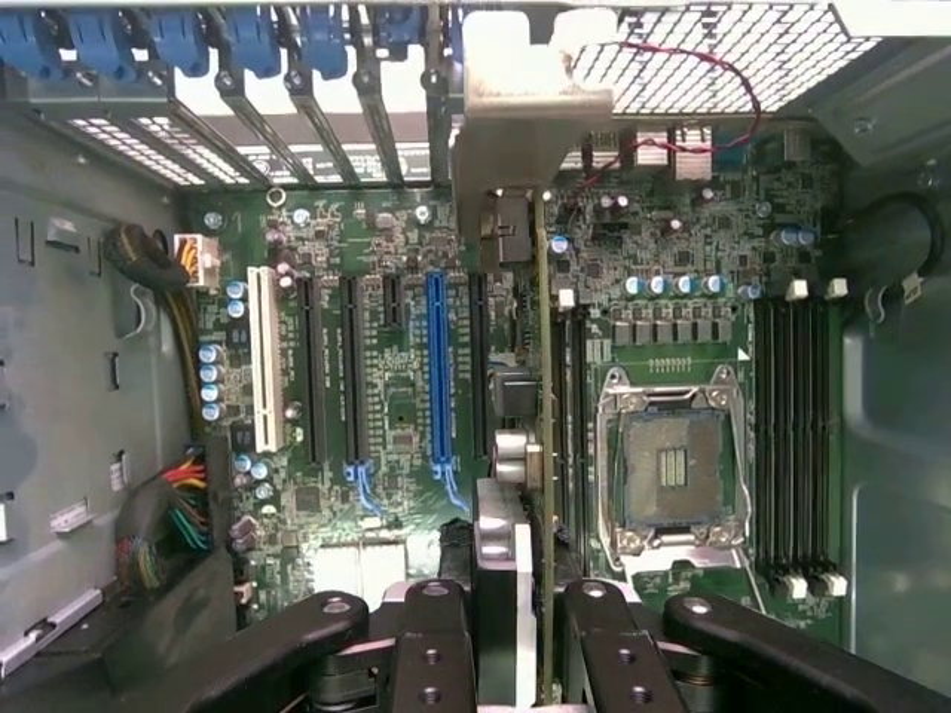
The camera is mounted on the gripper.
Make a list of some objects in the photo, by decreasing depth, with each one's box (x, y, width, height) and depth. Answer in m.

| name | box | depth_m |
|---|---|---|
| black RAM slot | [753, 302, 23, 276] | 0.293 |
| black PCIe slot | [569, 307, 25, 269] | 0.292 |
| green motherboard | [187, 138, 654, 502] | 0.285 |
| black PCIe slot | [551, 312, 24, 211] | 0.284 |
| blue PCIe slot | [425, 272, 43, 240] | 0.280 |
| black PCIe slot | [468, 273, 22, 186] | 0.280 |
| black PCIe slot | [340, 276, 29, 187] | 0.277 |
| black RAM slot | [382, 275, 22, 53] | 0.276 |
| black PCIe slot | [297, 276, 31, 187] | 0.275 |
| white PCI slot | [247, 267, 37, 185] | 0.270 |
| multicolored wire bundle | [162, 458, 48, 93] | 0.250 |
| blue plastic latch | [373, 6, 53, 55] | 0.166 |
| blue plastic latch | [299, 6, 49, 74] | 0.163 |
| blue plastic latch | [224, 4, 57, 75] | 0.158 |
| blue plastic latch | [149, 9, 61, 68] | 0.158 |
| blue plastic latch | [68, 10, 69, 73] | 0.158 |

